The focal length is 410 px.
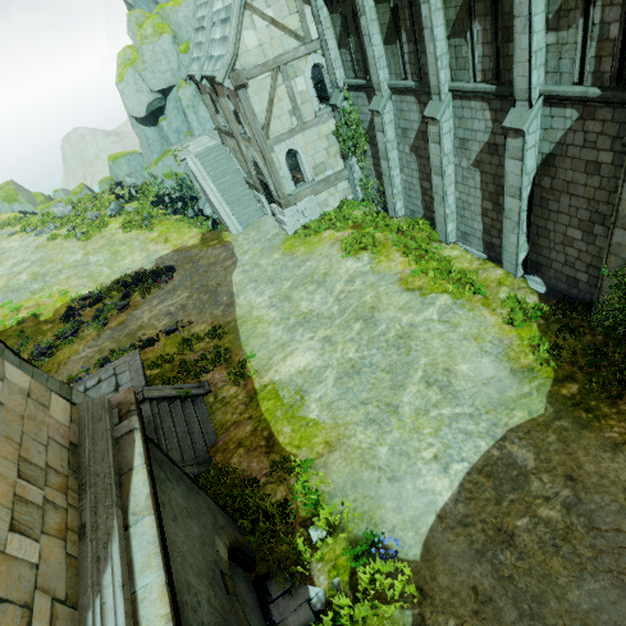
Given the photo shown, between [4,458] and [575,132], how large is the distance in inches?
528

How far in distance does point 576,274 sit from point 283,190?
14411 mm

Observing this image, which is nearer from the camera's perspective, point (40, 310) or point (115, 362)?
point (115, 362)

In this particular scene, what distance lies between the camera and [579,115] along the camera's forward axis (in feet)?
33.9

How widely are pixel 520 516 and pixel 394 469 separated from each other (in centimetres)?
300

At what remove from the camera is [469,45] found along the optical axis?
12.6 m

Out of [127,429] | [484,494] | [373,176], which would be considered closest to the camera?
[127,429]

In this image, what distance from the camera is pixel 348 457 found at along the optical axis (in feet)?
34.3

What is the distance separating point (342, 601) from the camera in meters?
7.89

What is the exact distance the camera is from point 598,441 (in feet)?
29.3

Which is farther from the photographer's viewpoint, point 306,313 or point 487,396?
point 306,313

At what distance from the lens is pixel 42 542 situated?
4.41 meters

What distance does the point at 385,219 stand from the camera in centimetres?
1960

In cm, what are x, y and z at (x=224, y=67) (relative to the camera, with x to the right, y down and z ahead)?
(-354, -1005, 1838)

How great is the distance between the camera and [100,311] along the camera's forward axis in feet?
76.2

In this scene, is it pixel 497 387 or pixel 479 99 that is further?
pixel 479 99

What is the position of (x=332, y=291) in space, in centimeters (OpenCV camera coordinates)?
(87, -82, 1728)

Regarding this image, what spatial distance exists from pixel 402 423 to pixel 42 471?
8056 millimetres

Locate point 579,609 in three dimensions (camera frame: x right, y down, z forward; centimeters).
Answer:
(493, 550, 671)

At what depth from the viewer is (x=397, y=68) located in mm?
16169

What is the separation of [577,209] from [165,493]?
12.4 metres

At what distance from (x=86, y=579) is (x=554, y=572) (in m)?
8.09

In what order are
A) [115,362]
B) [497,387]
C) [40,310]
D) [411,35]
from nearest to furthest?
[497,387] → [411,35] → [115,362] → [40,310]
